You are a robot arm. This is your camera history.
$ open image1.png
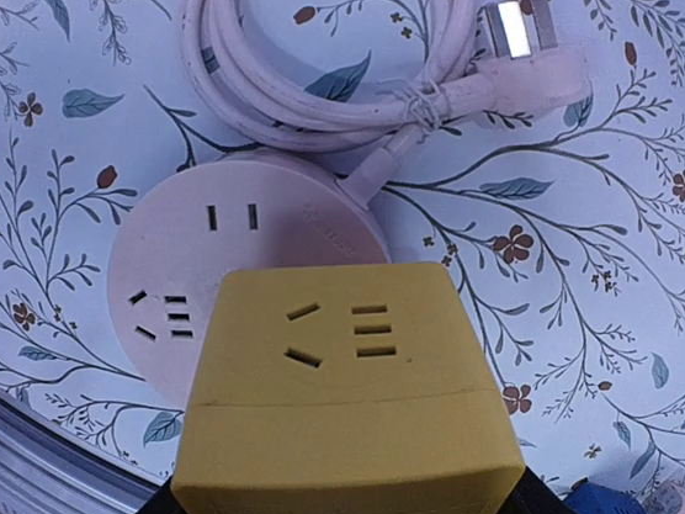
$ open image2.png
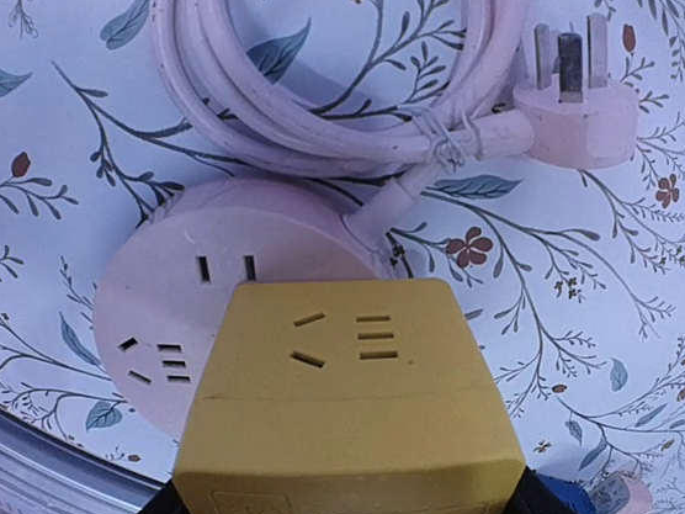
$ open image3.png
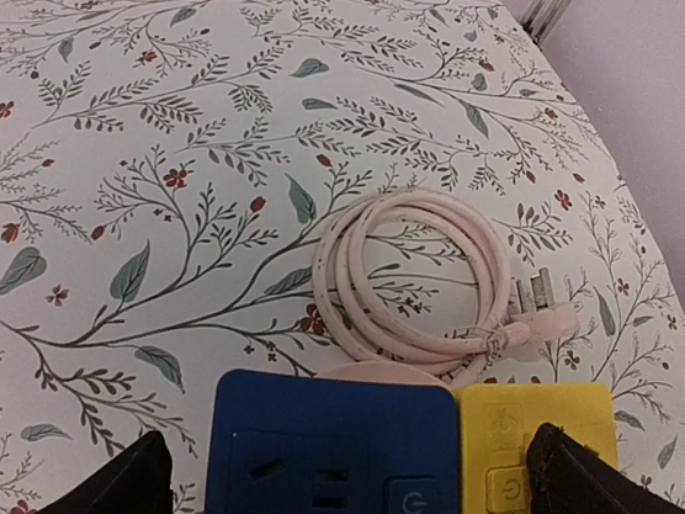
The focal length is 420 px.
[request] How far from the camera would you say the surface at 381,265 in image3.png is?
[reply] Estimated at 217 millimetres.
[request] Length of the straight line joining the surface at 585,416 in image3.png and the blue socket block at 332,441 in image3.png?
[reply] I get 78 millimetres.
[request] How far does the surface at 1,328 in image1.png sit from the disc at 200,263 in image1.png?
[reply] The distance is about 158 millimetres.
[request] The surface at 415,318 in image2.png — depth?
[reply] About 91 millimetres.
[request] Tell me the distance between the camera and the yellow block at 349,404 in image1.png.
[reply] Roughly 68 millimetres from the viewpoint.
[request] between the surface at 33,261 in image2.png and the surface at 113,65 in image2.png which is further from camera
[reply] The more distant is the surface at 33,261 in image2.png.
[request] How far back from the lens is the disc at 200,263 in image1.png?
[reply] Maybe 125 millimetres.
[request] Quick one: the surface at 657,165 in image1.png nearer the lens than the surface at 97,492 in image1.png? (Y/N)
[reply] Y
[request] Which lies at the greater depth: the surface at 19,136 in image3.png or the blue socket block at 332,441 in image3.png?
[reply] The surface at 19,136 in image3.png is further.
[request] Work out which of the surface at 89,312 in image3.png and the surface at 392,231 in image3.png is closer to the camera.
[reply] Looks like the surface at 89,312 in image3.png.
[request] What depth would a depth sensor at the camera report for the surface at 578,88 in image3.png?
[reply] 436 millimetres, roughly.
